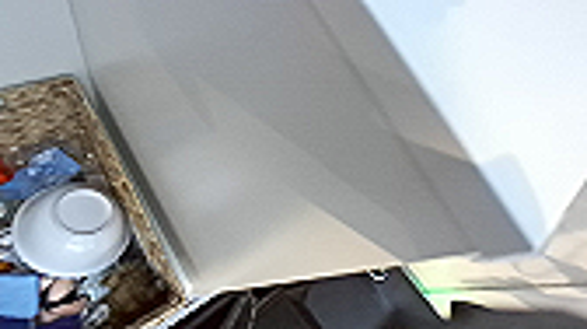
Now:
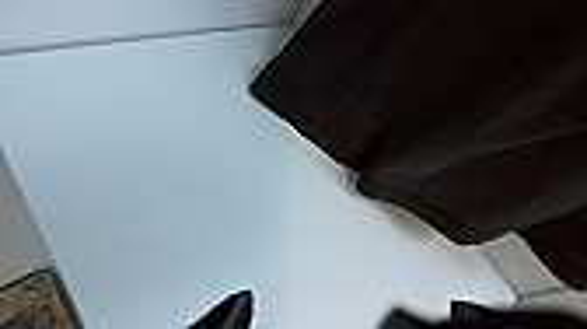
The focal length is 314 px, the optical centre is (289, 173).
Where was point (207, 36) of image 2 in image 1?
out of view
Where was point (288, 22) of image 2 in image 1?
out of view
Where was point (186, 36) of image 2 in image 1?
out of view
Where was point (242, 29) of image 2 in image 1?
out of view
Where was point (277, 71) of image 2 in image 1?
out of view
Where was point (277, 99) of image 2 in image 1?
out of view
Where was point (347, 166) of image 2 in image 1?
out of view
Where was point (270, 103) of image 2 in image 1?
out of view
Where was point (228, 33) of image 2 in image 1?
out of view
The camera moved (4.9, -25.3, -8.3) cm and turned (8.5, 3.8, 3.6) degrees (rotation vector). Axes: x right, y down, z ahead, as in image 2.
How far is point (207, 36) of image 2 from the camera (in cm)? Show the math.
In image 1: out of view, so can't triangulate
Depth ≈ 38.4 cm
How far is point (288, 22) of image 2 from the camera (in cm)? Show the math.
In image 1: out of view, so can't triangulate
Depth ≈ 48.2 cm
